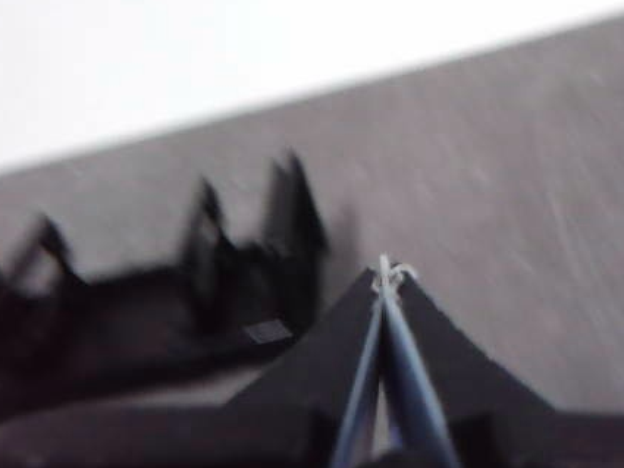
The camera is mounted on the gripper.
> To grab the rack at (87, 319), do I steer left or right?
left
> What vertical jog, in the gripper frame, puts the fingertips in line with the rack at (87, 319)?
20.3 centimetres down
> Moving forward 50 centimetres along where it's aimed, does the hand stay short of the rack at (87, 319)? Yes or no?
no
